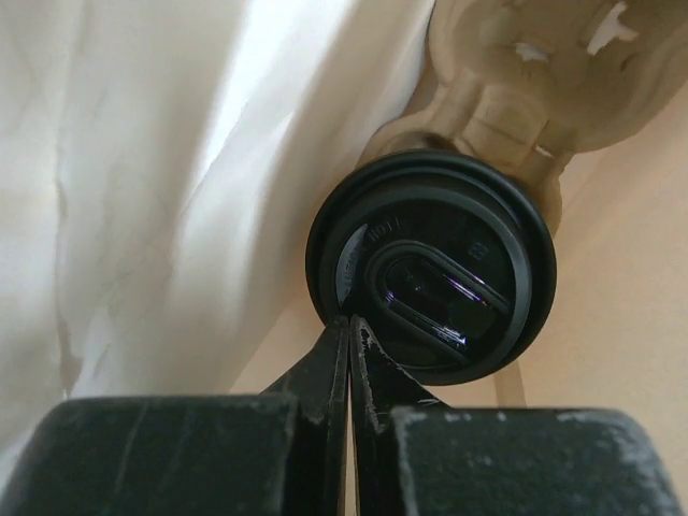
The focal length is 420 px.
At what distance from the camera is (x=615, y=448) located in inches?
1.22

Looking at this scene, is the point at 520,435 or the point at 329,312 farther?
the point at 329,312

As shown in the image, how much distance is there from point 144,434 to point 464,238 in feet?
0.388

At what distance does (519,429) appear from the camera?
0.032m

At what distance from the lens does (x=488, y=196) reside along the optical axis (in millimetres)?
133

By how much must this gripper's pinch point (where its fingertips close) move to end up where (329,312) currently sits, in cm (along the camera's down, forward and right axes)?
(0.0, 0.6, -0.7)

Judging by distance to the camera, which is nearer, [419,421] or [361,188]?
[419,421]

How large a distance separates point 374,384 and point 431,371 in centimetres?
7.5

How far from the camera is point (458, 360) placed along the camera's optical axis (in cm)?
14.8

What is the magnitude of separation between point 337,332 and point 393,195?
0.048m

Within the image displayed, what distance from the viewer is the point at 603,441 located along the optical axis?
0.031m

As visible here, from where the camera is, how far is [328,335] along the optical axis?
0.113 m

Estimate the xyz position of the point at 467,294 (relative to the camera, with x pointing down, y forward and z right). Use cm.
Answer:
(1.0, 14.1, 3.8)

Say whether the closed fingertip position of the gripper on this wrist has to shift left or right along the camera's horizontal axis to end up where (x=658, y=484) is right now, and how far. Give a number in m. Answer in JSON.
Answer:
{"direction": "right", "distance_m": 0.023}

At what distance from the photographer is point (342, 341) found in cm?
10.8

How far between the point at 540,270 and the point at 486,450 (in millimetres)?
121

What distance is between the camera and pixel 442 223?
0.135m

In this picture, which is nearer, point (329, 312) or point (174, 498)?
point (174, 498)

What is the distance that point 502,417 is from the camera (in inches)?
1.29

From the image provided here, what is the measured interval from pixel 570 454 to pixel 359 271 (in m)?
0.117

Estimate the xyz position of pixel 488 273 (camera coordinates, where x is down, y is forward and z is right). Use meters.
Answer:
(0.003, 0.138, 0.044)

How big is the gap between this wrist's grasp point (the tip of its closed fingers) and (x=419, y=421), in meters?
0.117

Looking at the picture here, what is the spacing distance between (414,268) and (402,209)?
2.1 centimetres

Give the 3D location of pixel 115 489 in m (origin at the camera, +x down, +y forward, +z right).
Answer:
(0.016, 0.029, -0.017)
